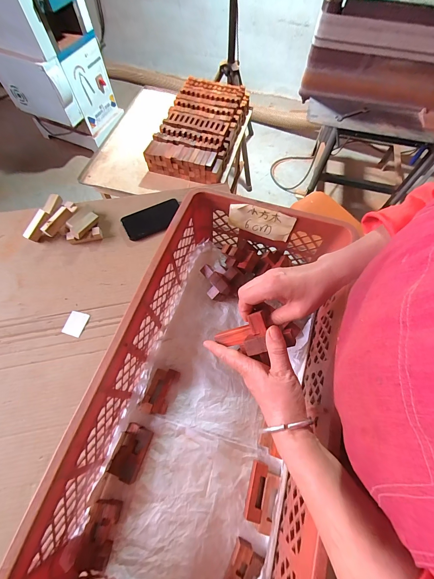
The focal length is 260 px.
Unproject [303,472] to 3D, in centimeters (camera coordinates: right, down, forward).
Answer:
(9.4, 19.7, 28.2)

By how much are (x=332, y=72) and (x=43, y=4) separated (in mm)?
1374

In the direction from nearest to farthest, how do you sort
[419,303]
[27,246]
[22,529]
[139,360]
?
[419,303], [22,529], [139,360], [27,246]

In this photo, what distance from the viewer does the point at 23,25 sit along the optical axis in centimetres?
119.1

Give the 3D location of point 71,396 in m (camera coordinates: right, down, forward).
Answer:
(-0.296, 0.216, 0.530)

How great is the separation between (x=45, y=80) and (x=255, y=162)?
4.354 ft

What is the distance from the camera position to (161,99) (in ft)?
4.04

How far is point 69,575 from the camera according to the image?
1.225 ft

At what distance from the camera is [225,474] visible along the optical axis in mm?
446

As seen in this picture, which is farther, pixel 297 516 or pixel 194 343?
pixel 194 343

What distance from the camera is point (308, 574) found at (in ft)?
0.93

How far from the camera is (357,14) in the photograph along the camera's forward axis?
1028 mm

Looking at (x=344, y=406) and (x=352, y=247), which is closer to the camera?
(x=344, y=406)

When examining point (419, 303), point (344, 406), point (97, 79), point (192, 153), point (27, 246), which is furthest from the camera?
point (97, 79)

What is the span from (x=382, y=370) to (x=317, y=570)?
0.834 feet

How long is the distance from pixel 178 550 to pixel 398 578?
327 millimetres

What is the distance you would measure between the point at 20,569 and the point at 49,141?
8.143ft

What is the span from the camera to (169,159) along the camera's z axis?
1000mm

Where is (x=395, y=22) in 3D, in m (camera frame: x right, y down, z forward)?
(0.708, -1.058, 1.035)

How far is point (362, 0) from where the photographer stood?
1.00 meters

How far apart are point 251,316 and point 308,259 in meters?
0.28

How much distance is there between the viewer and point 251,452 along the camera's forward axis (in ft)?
1.51
